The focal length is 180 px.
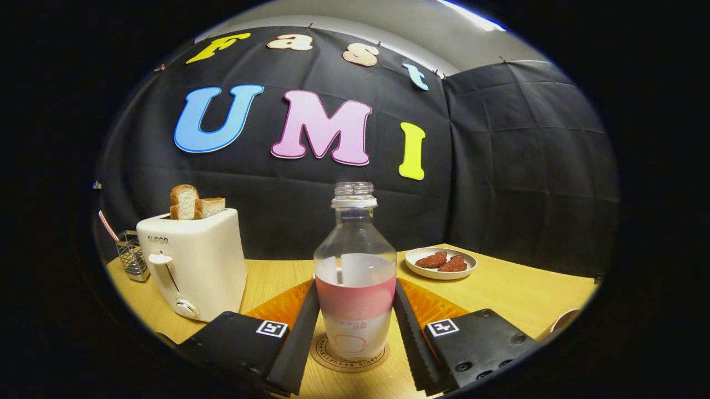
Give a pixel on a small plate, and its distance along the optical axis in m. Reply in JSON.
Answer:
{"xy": [441, 263], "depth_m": 0.454}

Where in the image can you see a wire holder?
(131, 255)

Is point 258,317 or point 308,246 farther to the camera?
point 308,246

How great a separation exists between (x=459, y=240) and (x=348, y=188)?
3.567 feet

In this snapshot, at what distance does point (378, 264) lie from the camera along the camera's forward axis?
10.8cm

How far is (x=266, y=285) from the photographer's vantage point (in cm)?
29.6

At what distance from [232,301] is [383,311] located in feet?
0.66

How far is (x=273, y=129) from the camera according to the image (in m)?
0.46

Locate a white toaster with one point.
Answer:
(191, 266)

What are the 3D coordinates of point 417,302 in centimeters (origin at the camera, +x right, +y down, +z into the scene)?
(3.7, 7.1, 9.8)

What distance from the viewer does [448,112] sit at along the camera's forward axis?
1.03 meters

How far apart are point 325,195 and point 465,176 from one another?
2.879 ft

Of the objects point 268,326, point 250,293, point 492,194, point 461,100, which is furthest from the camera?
point 461,100

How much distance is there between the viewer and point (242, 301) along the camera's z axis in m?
0.22

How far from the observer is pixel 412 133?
0.80 m

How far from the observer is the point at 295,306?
3.68 inches

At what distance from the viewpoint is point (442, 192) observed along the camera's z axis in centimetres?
96.6

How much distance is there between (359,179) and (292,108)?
0.37 metres

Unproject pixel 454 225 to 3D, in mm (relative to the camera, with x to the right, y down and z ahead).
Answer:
(577, 135, 1010)

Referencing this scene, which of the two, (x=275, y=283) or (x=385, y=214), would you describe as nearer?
(x=275, y=283)
